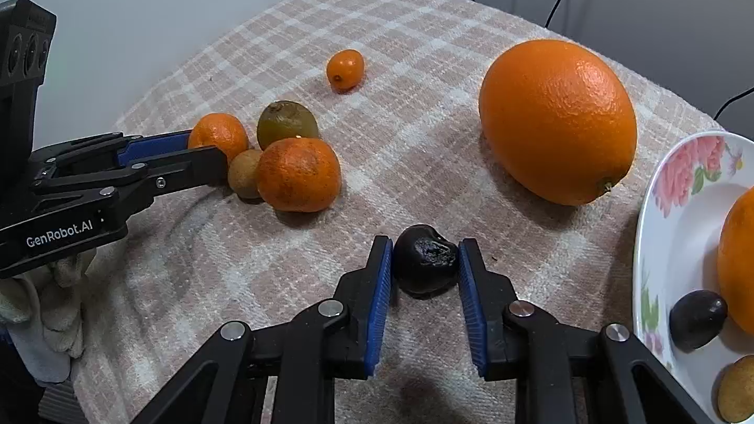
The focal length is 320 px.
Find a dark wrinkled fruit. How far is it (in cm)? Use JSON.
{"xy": [425, 267], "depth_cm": 11.2}
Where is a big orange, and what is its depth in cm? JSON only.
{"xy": [558, 121], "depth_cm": 10.6}
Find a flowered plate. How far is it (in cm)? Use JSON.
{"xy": [676, 170], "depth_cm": 11.1}
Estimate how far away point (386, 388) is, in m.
0.10
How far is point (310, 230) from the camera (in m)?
0.14
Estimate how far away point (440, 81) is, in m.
0.20
